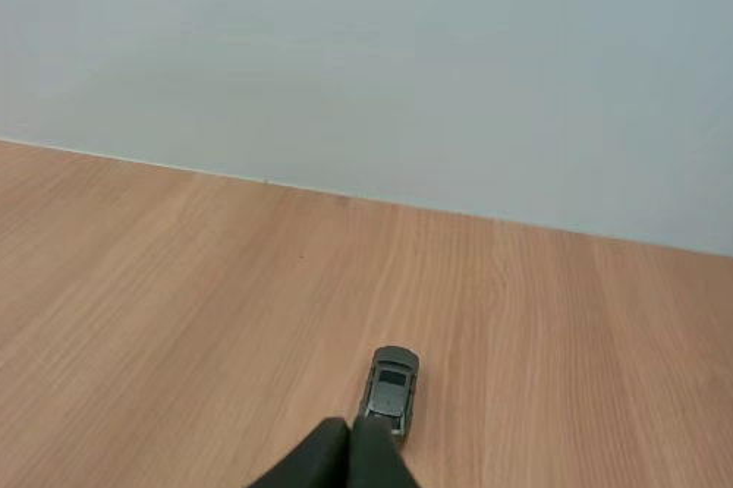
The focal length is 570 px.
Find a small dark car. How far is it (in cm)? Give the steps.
Location: (393, 371)
Edges: (367, 386), (412, 397)
Span in pixels = √((412 - 367)² + (397 - 386)²) = 46 px
True span ≈ 2.4 cm
Distance = focal length · true span / span in pixels = 570 · 2.4 / 46 = 29.7 cm
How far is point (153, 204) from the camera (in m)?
0.448
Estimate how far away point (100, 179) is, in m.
0.468
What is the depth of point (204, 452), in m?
0.270
